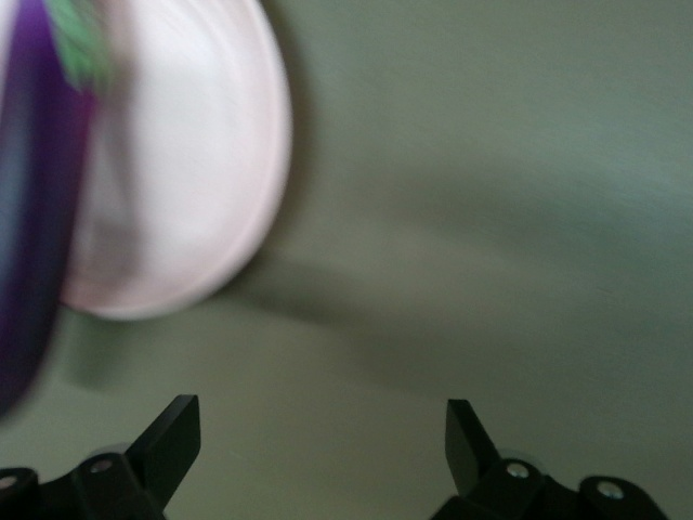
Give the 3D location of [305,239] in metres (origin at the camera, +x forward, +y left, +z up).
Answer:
(0.226, 0.024, 0.013)

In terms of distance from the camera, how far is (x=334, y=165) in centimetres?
21.3

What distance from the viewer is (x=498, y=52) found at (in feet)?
0.633

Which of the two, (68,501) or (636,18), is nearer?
(68,501)

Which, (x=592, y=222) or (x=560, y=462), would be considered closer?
(x=592, y=222)

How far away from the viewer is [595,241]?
214 mm

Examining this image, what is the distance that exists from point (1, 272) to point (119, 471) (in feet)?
0.408

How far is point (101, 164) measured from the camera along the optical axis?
21.7cm

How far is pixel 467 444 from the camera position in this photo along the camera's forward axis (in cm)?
12.2

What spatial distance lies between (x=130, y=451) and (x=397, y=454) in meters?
0.182

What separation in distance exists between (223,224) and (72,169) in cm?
7.0

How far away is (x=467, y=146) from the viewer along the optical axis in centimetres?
20.6

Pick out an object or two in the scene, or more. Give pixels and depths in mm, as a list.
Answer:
- eggplant [33,217]: 176 mm
- plate [185,163]: 213 mm

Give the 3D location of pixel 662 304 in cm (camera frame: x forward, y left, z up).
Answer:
(22.0, -16.5, -2.1)

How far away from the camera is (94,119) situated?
19.6 centimetres

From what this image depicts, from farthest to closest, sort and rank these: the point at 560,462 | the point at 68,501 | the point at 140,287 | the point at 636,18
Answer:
the point at 560,462 > the point at 140,287 > the point at 636,18 > the point at 68,501

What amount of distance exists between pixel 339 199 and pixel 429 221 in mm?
48

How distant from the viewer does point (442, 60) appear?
0.196m
